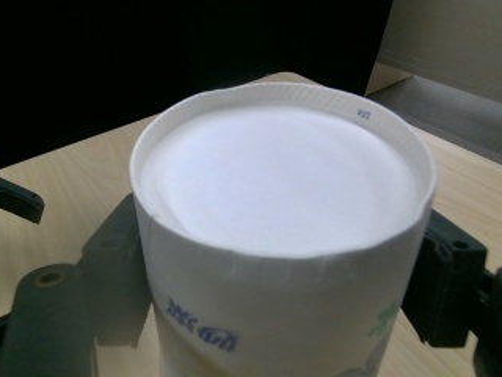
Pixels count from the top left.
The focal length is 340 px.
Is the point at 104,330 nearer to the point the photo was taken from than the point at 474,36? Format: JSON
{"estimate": true}
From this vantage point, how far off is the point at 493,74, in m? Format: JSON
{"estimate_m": 1.35}
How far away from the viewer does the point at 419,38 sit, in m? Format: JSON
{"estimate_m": 1.49}
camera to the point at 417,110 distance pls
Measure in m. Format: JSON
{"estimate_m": 1.82}
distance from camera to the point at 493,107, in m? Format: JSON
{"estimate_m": 1.50}
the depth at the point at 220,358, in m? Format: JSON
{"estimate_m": 0.07}
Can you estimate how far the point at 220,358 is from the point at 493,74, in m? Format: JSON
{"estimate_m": 1.66}
